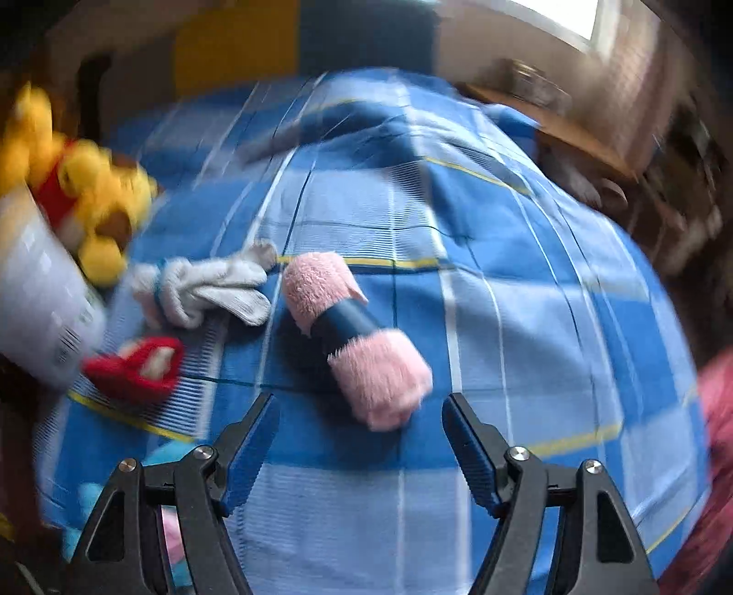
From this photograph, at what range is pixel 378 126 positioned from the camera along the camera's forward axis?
30.8 cm

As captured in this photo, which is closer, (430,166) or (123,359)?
(123,359)

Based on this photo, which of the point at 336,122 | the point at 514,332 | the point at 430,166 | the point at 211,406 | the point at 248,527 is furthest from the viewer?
the point at 336,122

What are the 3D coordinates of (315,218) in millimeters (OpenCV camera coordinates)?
(-43, -97, 256)

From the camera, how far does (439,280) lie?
21.6 centimetres

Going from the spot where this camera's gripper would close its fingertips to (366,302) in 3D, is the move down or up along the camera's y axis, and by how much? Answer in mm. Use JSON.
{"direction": "up", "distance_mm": 48}

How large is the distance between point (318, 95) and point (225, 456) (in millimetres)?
531

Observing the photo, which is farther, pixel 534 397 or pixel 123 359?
pixel 534 397

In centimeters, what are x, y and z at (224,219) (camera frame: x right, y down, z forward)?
(-14.0, -10.4, 25.4)

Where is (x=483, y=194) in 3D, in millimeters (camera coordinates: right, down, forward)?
(143, -146, 282)

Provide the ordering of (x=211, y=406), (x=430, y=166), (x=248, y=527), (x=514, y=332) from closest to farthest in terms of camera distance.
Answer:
(x=248, y=527)
(x=211, y=406)
(x=514, y=332)
(x=430, y=166)

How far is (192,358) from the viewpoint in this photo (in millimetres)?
181

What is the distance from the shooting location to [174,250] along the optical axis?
0.233m

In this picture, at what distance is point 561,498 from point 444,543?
4.13 inches

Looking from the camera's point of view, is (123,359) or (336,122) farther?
(336,122)

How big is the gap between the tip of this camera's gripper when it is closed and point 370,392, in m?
0.013

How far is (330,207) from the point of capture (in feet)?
0.867

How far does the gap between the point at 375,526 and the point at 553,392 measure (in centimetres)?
16.0

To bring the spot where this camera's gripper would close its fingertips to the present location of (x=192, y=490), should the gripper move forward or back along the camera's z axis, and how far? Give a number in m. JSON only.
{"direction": "back", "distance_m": 0.076}

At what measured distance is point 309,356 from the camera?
18.7cm

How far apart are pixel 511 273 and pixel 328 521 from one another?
0.246m

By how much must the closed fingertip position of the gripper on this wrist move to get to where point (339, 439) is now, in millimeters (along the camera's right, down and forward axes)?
(-14, 36, 31)

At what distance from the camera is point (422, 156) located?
282mm

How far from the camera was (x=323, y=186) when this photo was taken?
28.4 cm

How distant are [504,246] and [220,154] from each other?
462 millimetres

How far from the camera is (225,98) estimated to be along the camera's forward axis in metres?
0.450

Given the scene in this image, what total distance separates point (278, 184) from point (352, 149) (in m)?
0.109
